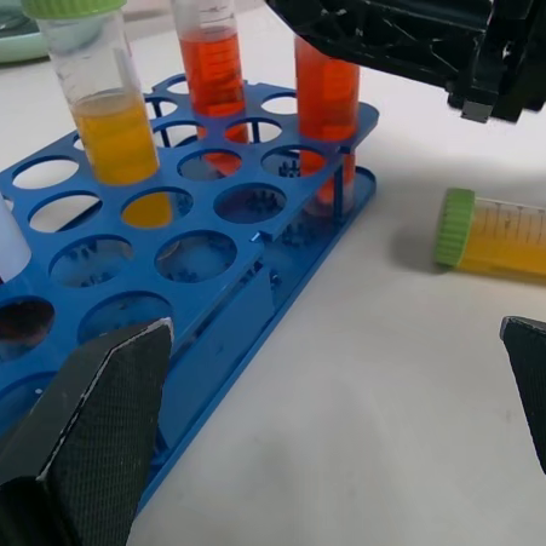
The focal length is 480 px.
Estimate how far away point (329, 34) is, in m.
0.16
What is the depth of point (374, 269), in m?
0.22
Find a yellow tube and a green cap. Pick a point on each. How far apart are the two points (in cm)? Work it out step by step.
Yellow tube: pixel (488, 236), depth ≈ 20.2 cm
Green cap: pixel (455, 220), depth ≈ 20.2 cm
Gap in the image plane ≈ 1.6 cm
Depth gap = 20.2 - 20.2 = 0.0 cm
Total distance = sqrt(gap in the image plane^2 + depth gap^2) = sqrt(1.6^2 + 0.0^2) = 1.6 cm
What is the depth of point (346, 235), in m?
0.24
